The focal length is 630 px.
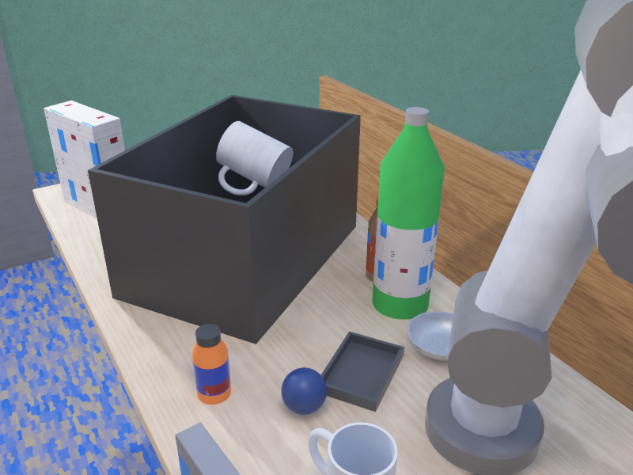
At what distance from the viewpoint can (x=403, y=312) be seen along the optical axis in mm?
944

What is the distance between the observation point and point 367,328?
93.3 cm

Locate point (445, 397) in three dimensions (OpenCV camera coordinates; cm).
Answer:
(15.5, 19.3, 76.3)

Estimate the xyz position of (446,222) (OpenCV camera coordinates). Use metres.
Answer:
(0.269, -0.030, 1.303)

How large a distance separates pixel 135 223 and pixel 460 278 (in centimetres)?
70.3

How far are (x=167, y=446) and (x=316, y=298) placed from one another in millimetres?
343

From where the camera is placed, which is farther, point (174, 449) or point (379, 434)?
point (174, 449)

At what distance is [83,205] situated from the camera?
123.3 centimetres

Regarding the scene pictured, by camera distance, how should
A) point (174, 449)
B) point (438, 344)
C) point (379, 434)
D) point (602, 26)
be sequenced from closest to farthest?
point (602, 26), point (379, 434), point (174, 449), point (438, 344)

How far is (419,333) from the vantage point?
91.0cm

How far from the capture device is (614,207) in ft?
1.465

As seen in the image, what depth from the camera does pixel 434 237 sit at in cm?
90.2

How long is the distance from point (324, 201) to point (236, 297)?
0.240 m

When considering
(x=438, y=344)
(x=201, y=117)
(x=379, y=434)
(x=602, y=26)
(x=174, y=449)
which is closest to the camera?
(x=602, y=26)

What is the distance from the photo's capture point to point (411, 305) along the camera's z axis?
939 millimetres

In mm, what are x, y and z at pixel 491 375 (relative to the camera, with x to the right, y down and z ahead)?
(180, 141, 646)

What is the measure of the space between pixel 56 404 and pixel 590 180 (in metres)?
1.864

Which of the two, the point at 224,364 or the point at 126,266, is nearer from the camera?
the point at 224,364

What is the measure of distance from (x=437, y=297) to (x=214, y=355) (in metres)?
0.397

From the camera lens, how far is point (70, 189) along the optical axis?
124.1 cm

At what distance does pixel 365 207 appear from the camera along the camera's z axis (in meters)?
1.561

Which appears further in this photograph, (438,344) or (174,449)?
(438,344)

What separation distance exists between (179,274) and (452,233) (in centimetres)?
62.1
